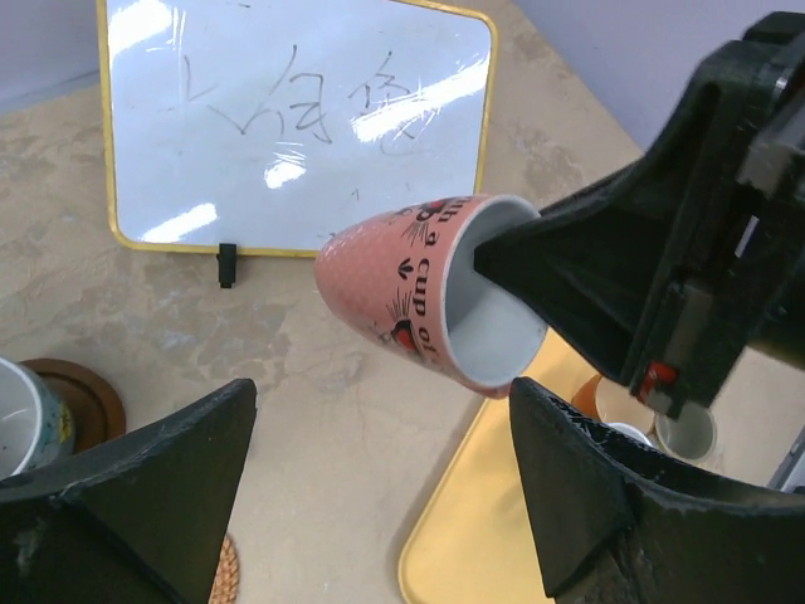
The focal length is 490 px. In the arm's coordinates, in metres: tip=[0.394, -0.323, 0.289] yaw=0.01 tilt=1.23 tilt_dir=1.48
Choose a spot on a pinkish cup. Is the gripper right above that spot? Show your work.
Pinkish cup: at (398, 277)
Spot straight below the gripper: (302, 460)
Offset right in the image ≈ 0.004 m
Offset up in the image ≈ 0.039 m
Image right, in the arm's axes = (cos(yaw), sin(yaw)) = (cos(0.01), sin(0.01)) = (1.000, 0.010)
Image up, in the arm's axes = (-sin(yaw), cos(yaw)) = (-0.010, 1.000)
Move = offset right * image right + offset up * image up = 0.004 * (1.000, 0.010) + 0.039 * (-0.010, 1.000) = (0.004, 0.039) m
Goal = tip + move = (0.394, -0.323) + (0.004, 0.039) = (0.398, -0.284) m
Distance to move = sqrt(0.004^2 + 0.039^2) = 0.039 m
Lined up (within 0.02 m)? 0.039 >= 0.02, so no
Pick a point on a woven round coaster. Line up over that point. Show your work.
Woven round coaster: at (228, 575)
Spot straight below the gripper: (302, 460)
Offset right in the image ≈ -0.047 m
Offset up in the image ≈ -0.080 m
Image right, in the arm's axes = (cos(yaw), sin(yaw)) = (cos(0.01), sin(0.01)) = (1.000, 0.010)
Image up, in the arm's axes = (-sin(yaw), cos(yaw)) = (-0.010, 1.000)
Move = offset right * image right + offset up * image up = -0.047 * (1.000, 0.010) + (-0.080) * (-0.010, 1.000) = (-0.046, -0.080) m
Goal = tip + move = (0.394, -0.323) + (-0.046, -0.080) = (0.348, -0.403) m
Distance to move = sqrt((-0.046)^2 + (-0.080)^2) = 0.092 m
Lined up before moving (within 0.02 m)? 0.092 >= 0.02, so no
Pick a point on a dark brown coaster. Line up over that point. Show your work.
Dark brown coaster: at (93, 403)
Spot straight below the gripper: (302, 460)
Offset right in the image ≈ -0.153 m
Offset up in the image ≈ 0.035 m
Image right, in the arm's axes = (cos(yaw), sin(yaw)) = (cos(0.01), sin(0.01)) = (1.000, 0.010)
Image up, in the arm's axes = (-sin(yaw), cos(yaw)) = (-0.010, 1.000)
Move = offset right * image right + offset up * image up = -0.153 * (1.000, 0.010) + 0.035 * (-0.010, 1.000) = (-0.153, 0.033) m
Goal = tip + move = (0.394, -0.323) + (-0.153, 0.033) = (0.241, -0.290) m
Distance to move = sqrt((-0.153)^2 + 0.033^2) = 0.157 m
Lined up before moving (within 0.02 m)? 0.157 >= 0.02, so no
